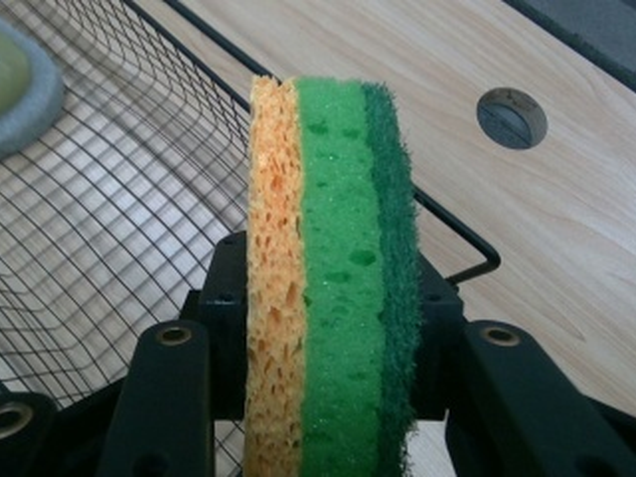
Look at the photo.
Operator: Determine whether point (82, 90) is located at a distance greater than 20 centimeters from the camera. Reply YES or NO.
Robot: YES
Operator: Locate the sponge and estimate the distance from the camera (cm).
Robot: (332, 279), 6.6 centimeters
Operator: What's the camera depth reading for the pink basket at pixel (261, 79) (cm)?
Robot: Not in frame
